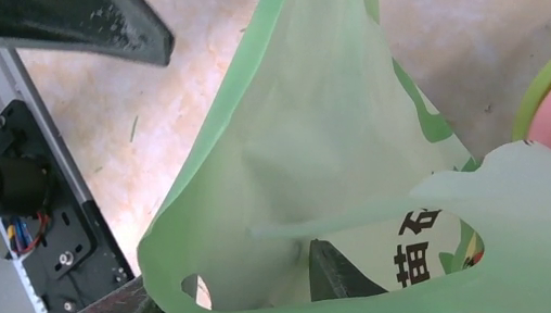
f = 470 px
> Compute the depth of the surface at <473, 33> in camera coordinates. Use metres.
0.339
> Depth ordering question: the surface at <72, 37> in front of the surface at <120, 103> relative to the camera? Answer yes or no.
yes
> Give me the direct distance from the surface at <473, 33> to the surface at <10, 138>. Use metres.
0.469
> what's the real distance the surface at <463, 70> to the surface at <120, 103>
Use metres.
0.316
